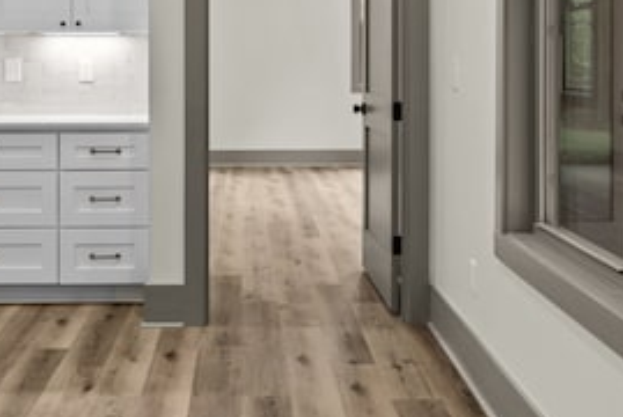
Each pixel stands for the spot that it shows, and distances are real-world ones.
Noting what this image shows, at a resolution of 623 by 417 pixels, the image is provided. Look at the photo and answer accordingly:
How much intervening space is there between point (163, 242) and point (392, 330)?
1.04 meters

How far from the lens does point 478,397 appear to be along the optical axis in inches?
130

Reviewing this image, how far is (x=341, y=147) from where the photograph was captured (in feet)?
34.5

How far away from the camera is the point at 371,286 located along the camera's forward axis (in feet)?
16.4

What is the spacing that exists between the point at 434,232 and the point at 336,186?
4.73 meters

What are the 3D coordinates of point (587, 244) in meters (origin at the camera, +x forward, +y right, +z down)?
(2.64, 0.73, 0.09)

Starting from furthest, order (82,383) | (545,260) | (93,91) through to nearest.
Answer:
(93,91) > (82,383) > (545,260)

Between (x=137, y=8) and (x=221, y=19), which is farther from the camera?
(x=221, y=19)

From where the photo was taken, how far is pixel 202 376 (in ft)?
11.6

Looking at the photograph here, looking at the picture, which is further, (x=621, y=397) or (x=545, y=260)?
(x=545, y=260)

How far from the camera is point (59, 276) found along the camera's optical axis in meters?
4.52

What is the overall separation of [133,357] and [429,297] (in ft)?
4.20

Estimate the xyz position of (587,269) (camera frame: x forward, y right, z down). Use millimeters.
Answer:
(2485, 680, 147)

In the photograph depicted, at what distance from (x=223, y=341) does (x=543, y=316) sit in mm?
1652

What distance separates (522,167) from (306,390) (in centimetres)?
110

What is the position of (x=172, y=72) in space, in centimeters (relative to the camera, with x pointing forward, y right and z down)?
(407, -59, -57)

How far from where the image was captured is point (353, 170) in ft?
33.4

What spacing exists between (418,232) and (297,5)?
257 inches

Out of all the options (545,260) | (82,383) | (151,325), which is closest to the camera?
(545,260)

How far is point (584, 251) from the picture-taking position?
8.50 ft

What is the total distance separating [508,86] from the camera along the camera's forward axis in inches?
113

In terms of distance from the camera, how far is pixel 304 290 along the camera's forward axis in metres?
4.90

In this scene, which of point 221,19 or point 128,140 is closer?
point 128,140
